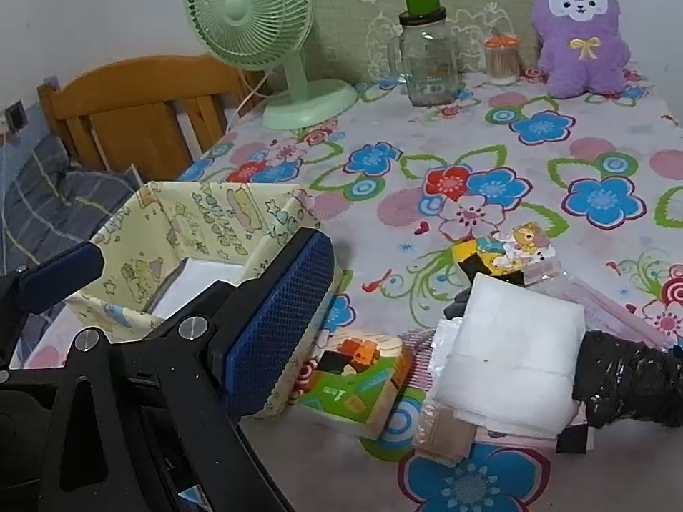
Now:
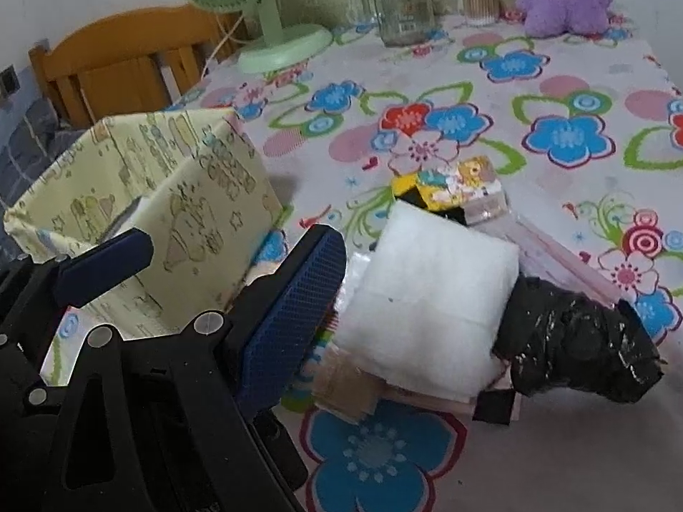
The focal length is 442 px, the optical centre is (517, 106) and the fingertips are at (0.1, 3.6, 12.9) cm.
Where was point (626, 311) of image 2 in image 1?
[680, 354]
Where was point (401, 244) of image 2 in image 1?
[488, 313]
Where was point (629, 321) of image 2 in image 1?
out of view
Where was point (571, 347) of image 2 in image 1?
[638, 387]
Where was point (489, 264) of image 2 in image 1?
[563, 324]
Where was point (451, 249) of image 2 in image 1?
[531, 314]
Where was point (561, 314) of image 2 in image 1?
[628, 361]
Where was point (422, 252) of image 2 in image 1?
[507, 319]
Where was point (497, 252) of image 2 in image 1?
[568, 313]
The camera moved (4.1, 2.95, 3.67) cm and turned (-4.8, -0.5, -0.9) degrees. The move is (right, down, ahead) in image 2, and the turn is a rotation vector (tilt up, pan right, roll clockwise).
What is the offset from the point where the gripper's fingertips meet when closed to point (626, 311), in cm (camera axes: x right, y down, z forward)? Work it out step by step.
In image 1: (680, 354)
Lens distortion: too large to triangulate
Depth by eye ≈ 17.6 cm
Right of the camera ≈ 4.8 cm
Down from the camera ≈ 9.0 cm
From the fingertips = (right, down, depth) − fingertips = (4.8, 9.0, 17.6) − (0.1, 3.6, 12.9) = (4.7, 5.4, 4.7) cm
Between the fingers? no
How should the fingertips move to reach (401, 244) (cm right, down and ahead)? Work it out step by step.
In image 1: (488, 313)
Lens distortion: noticeable, but triangulation still works here
Without the rotation = (488, 313) rotated by (4.8, 0.5, 0.9) degrees = (490, 269)
Disparity in x = 490 − 401 = 89 px
Pixels from centre = 490 − 517 = -27 px
Depth = (focal length × move right − pixels from centre × move ahead) / disparity = (442 × 4.1 − (-27) × 3.67) / 89 = (1812.2 − (-99.09)) / 89 = 1911.29 / 89 = 21.5 cm
Right of the camera ≈ -6.0 cm
Down from the camera ≈ 7.1 cm
From the fingertips = (right, down, depth) − fingertips = (-6.0, 7.1, 21.5) − (0.1, 3.6, 12.9) = (-6.1, 3.5, 8.6) cm
Between the fingers? no
